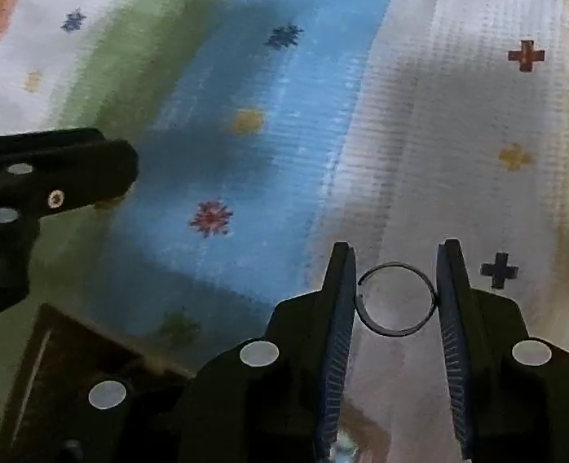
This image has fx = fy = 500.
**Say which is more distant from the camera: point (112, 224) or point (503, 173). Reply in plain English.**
Point (112, 224) is further.

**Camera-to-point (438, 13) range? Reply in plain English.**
It's roughly 25.3 centimeters from the lens.

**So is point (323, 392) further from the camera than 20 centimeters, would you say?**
no

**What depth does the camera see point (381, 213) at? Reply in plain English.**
The camera is 23.1 centimeters from point (381, 213).

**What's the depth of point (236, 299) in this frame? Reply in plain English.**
I'd say 24.1 centimeters.

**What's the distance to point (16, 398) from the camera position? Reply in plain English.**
Approximately 18.4 centimeters.

